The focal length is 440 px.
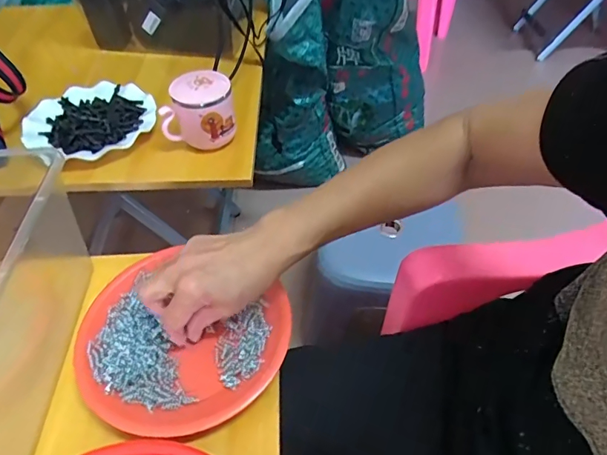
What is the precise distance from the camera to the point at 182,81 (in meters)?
0.59

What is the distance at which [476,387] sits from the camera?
405 mm

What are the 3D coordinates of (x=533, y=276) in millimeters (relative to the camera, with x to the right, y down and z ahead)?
(254, 54, 490)

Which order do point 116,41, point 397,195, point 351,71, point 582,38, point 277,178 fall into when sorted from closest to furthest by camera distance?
point 397,195, point 116,41, point 351,71, point 277,178, point 582,38

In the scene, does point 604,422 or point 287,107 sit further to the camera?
point 287,107

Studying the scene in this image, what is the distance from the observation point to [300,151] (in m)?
1.20

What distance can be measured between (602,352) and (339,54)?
946 mm

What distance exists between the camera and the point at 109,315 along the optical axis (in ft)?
1.43

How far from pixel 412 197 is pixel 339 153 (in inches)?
37.13

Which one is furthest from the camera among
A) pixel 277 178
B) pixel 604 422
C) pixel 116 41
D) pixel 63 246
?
pixel 277 178

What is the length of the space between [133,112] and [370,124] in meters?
0.78

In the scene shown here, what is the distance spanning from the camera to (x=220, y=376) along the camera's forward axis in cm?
40.6

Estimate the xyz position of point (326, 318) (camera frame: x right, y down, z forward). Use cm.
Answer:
(4.7, 19.1, 93.2)

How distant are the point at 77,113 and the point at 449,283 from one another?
554 mm

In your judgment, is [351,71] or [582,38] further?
[582,38]

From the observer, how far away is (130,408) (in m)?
0.38

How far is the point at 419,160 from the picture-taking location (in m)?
0.39

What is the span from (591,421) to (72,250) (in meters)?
0.48

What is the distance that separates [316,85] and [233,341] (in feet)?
2.45

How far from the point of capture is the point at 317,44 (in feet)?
3.14

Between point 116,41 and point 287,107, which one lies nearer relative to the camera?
point 116,41

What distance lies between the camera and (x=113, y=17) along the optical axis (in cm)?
79.0

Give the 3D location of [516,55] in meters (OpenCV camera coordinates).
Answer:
(0.813, -0.657, 1.698)
